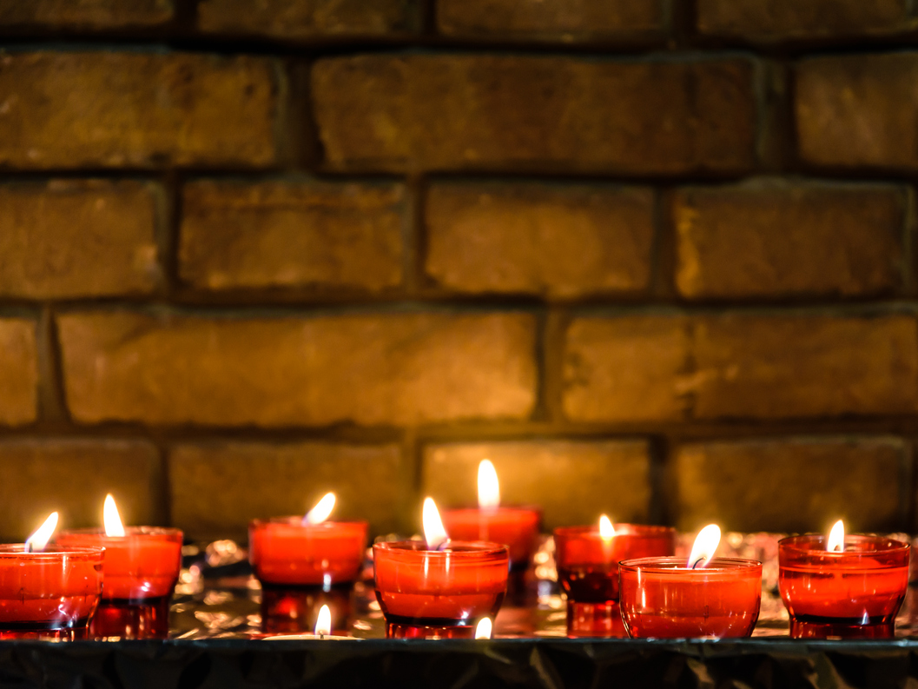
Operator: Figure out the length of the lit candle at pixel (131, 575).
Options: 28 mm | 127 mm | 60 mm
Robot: 60 mm
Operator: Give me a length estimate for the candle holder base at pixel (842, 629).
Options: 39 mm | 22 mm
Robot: 39 mm
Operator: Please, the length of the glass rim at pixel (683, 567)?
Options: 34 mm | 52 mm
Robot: 52 mm
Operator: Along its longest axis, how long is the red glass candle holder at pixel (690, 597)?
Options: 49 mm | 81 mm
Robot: 49 mm
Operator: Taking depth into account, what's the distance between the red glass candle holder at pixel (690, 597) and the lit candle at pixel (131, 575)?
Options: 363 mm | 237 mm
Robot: 237 mm
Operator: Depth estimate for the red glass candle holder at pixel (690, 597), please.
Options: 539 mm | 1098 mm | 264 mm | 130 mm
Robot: 539 mm
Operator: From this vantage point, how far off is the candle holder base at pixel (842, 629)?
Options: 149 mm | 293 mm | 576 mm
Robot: 576 mm
